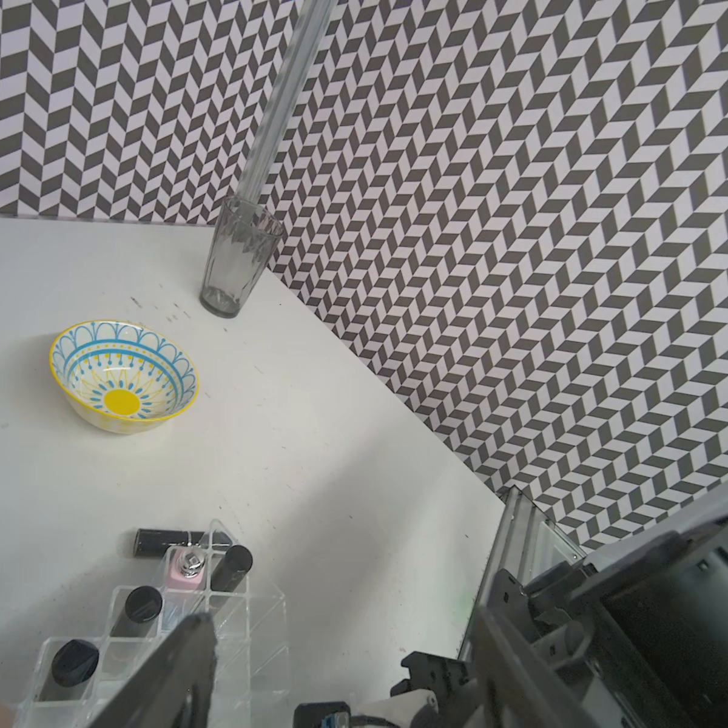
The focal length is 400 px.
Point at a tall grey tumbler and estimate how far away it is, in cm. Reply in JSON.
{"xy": [249, 233], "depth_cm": 52.2}
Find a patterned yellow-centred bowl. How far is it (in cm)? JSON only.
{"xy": [127, 377], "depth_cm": 41.4}
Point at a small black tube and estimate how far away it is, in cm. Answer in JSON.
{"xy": [143, 602], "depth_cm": 23.2}
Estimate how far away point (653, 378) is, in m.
0.566
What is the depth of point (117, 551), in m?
0.317
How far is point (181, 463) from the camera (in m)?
0.400
